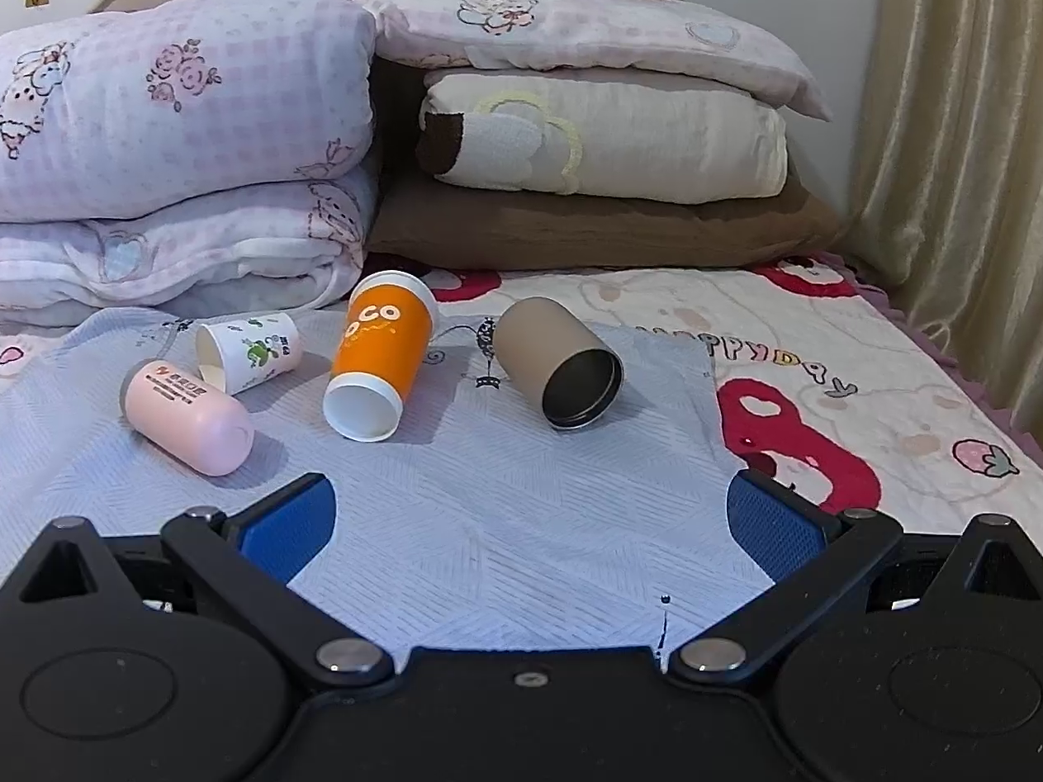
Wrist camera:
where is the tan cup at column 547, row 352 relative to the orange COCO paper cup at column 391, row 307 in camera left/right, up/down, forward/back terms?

right: 12.7 cm, down: 3.6 cm, back: 2.8 cm

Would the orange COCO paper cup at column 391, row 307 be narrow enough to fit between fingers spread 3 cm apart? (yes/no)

no

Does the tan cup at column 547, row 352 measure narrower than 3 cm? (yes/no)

no

